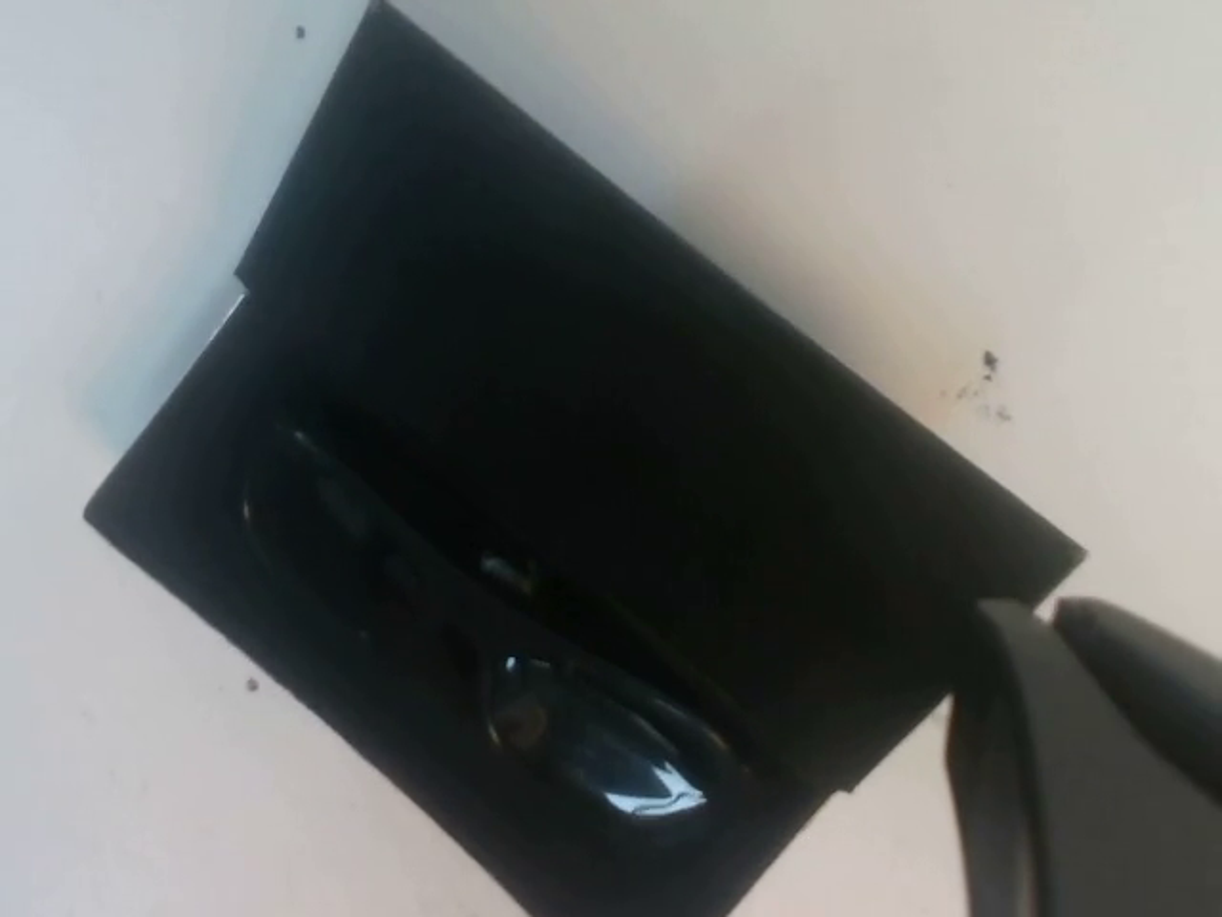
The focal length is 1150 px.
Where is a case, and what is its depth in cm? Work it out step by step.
Location: (632, 478)
Opposite edges: (244, 291), (864, 776)
Size in the image = √((864 − 244)² + (776 − 291)²) = 787 px
Physical size ≈ 17.4 cm
Distance from the camera = focal length × physical size / size in the image = 1150 × 17.4 / 787 = 25.4 cm
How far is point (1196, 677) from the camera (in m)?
0.100
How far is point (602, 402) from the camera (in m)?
0.248
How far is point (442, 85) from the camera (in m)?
0.256
